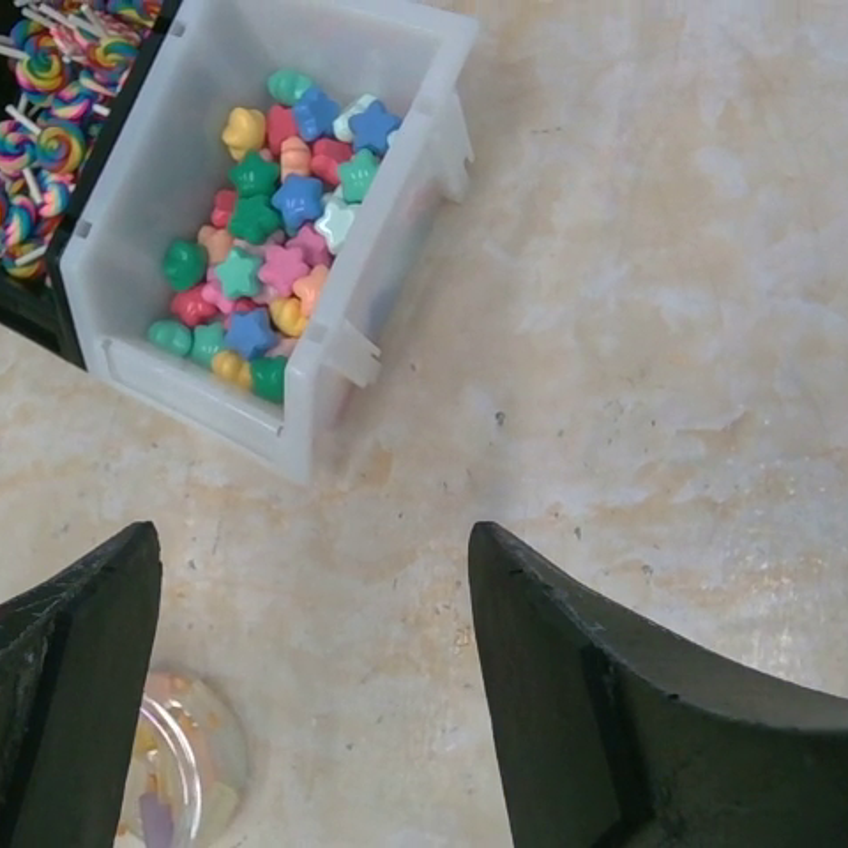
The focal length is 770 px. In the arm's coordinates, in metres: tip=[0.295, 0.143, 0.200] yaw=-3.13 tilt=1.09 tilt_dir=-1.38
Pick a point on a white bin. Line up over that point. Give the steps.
White bin: at (382, 48)
Going straight down, the gripper lands at: (464, 559)
Gap right in the image ≈ -0.014 m
Gap up in the image ≈ 0.196 m
Image right, in the arm's axes = (cos(yaw), sin(yaw)) = (cos(-3.13), sin(-3.13)) = (-1.000, -0.012)
Image up, in the arm's axes = (-sin(yaw), cos(yaw)) = (0.012, -1.000)
Move = gap right × image right + gap up × image up = -0.014 × (-1.000, -0.012) + 0.196 × (0.012, -1.000) = (0.016, -0.196) m
New position = tip + move = (0.295, 0.143) + (0.016, -0.196) = (0.311, -0.053) m
Length of the move = √(0.016² + (-0.196)²) = 0.197 m
Lined up to begin with (within 0.02 m)? 0.197 ≥ 0.02, so no
